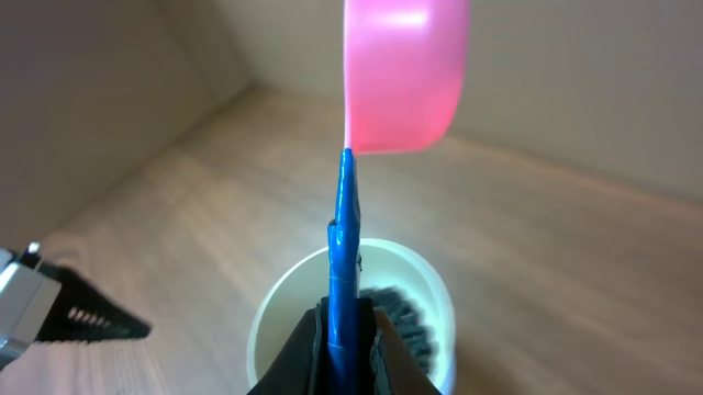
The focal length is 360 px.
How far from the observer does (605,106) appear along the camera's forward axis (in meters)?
0.361

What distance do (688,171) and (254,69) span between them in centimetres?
87.8

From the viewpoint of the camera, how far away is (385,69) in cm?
10.9

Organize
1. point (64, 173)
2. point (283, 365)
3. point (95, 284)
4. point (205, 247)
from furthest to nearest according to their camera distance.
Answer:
1. point (64, 173)
2. point (95, 284)
3. point (205, 247)
4. point (283, 365)

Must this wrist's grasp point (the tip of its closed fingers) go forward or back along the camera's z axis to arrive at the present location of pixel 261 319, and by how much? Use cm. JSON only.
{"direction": "forward", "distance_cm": 22.4}

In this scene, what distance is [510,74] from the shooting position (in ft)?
1.361

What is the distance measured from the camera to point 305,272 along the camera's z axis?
1.143ft

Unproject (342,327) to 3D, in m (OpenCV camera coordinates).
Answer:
(-0.001, 0.028, 0.077)

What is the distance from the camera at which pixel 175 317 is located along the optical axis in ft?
1.613

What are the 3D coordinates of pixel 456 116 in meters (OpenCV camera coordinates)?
(0.162, -0.119, 0.531)

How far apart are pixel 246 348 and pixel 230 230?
211 millimetres

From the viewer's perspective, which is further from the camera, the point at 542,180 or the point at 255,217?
the point at 255,217

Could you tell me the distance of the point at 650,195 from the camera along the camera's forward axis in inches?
14.74

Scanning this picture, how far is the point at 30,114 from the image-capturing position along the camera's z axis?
0.693 meters

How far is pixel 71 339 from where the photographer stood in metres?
0.258

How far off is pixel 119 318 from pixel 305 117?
53.6 cm

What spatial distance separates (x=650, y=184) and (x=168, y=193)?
0.770 m

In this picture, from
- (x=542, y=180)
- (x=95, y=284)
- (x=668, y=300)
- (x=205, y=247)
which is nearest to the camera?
(x=668, y=300)

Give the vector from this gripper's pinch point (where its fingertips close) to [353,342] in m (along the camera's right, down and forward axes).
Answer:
(0.001, -0.003, -0.018)

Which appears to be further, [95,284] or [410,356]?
[95,284]

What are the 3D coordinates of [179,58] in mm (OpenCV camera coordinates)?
(-389, -320, 819)

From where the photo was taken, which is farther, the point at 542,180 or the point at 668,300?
the point at 542,180

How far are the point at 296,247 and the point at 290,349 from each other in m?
0.437

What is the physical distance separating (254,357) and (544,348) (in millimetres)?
254

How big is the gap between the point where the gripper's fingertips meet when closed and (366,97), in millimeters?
69

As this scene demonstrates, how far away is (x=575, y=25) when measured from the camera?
0.329 meters

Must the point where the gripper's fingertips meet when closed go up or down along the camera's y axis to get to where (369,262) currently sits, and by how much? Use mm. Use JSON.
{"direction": "down", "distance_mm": 29}
